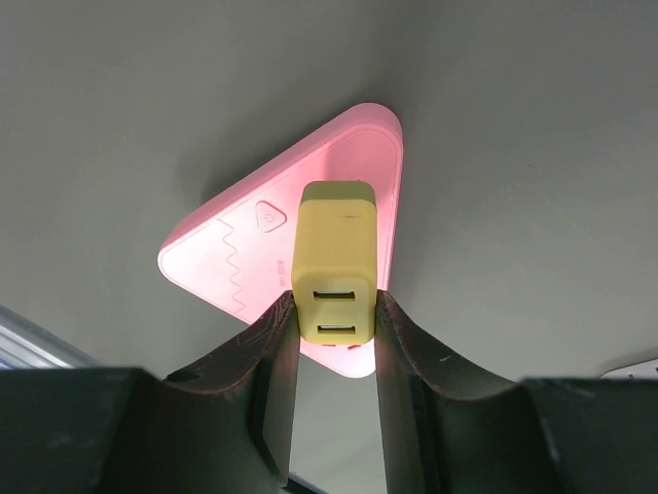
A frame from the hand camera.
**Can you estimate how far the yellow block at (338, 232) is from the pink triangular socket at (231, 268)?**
8.2 cm

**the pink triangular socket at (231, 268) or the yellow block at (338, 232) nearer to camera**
the yellow block

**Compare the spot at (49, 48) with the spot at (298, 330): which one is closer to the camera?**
the spot at (298, 330)

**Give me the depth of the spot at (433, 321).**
23.7 cm

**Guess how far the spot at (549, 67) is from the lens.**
15.2 cm

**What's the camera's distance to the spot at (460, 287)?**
21.9 cm

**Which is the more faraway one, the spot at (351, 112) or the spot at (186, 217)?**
the spot at (186, 217)

